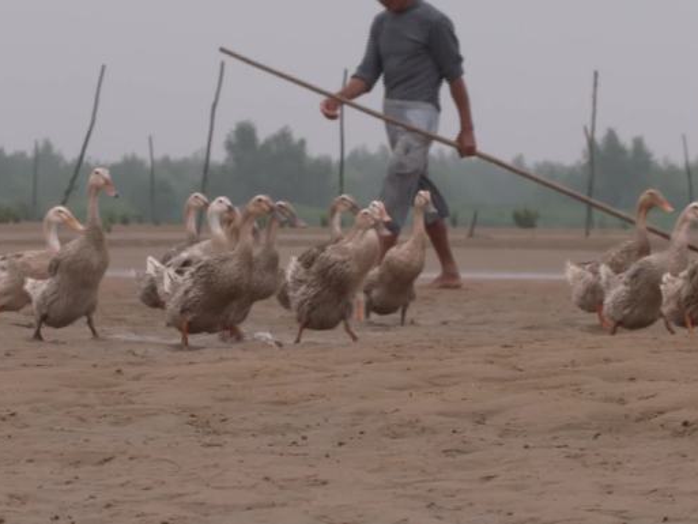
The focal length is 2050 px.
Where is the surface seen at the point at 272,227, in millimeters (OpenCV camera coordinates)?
(-513, -229, 13797)

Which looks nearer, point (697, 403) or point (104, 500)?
point (104, 500)

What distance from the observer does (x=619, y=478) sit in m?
7.43

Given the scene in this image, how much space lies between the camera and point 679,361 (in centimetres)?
1067

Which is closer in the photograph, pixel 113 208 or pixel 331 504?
pixel 331 504

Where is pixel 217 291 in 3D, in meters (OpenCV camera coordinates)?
(-0.86, 0.20, 13.40)

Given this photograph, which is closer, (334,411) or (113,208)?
(334,411)

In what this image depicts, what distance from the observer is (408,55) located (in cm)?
1689

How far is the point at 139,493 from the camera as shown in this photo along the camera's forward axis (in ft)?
24.4

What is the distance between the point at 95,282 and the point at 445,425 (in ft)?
18.0

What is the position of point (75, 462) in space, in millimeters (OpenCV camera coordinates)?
(-1108, 810, 8276)

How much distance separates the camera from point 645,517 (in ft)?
21.8

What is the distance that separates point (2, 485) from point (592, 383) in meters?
3.33

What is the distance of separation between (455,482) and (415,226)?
29.0 ft

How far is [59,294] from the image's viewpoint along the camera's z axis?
13790 mm

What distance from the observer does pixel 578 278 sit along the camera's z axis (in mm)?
15830

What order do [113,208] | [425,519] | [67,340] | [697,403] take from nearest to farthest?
[425,519] → [697,403] → [67,340] → [113,208]

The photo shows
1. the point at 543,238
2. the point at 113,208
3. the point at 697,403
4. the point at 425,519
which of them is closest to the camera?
the point at 425,519

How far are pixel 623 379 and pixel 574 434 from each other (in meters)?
1.55

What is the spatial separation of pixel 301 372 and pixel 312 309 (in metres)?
3.20

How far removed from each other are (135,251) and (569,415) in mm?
23468

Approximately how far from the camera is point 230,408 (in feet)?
31.6

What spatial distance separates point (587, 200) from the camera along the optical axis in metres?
16.1
